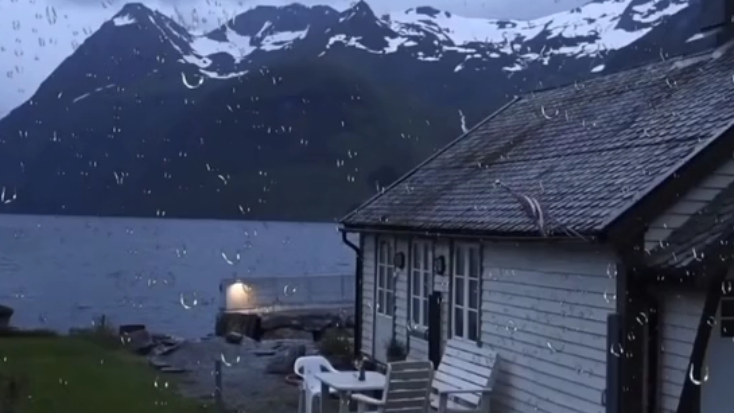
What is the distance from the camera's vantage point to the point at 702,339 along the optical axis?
35.5ft

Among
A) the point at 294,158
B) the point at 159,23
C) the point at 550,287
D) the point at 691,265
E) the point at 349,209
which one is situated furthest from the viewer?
the point at 294,158

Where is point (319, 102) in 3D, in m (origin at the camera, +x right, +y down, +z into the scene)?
(-2.50, -5.54, 59.92)

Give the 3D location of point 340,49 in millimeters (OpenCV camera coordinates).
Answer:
(-1142, -6722, 47688)

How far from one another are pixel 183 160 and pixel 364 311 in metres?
27.0

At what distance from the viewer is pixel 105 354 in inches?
816

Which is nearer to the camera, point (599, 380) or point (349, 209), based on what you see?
point (599, 380)

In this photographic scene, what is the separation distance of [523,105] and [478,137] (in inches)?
44.0

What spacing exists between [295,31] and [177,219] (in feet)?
39.2

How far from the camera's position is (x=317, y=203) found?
35.9m

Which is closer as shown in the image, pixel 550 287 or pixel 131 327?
pixel 550 287

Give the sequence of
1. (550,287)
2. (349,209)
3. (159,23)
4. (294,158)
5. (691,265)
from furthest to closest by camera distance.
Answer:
(294,158)
(159,23)
(349,209)
(550,287)
(691,265)

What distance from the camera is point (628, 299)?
1135 centimetres

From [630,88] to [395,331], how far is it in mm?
5699

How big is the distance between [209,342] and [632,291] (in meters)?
16.2

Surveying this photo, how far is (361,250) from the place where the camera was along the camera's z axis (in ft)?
67.3

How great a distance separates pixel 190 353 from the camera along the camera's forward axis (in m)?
23.6

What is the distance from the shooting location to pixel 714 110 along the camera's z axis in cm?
1246

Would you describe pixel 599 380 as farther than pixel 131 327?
No

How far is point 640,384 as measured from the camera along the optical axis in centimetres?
1141

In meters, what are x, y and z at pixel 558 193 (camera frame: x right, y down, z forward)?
(2.27, -0.16, 13.17)

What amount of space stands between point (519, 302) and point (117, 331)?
38.7ft

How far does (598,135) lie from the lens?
1449 cm
